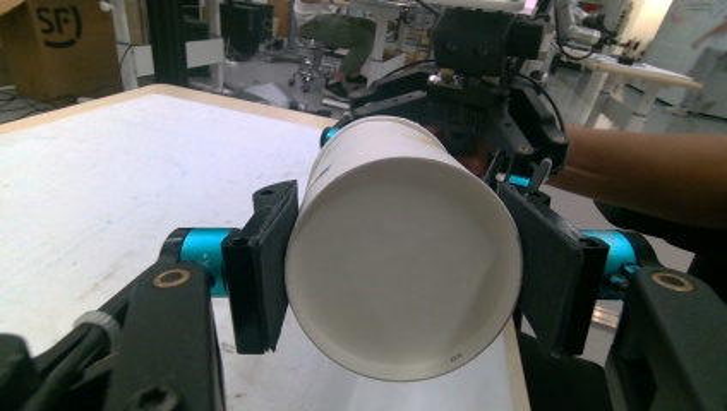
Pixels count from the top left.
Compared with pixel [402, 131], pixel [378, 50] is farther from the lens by 247.2 cm.
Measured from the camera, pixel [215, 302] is 23.7 cm away.
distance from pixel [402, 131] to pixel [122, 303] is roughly 8.0 cm
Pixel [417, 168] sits 7.8 cm from the camera.
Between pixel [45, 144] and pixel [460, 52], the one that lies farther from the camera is pixel [45, 144].
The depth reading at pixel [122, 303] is 6.7 cm.
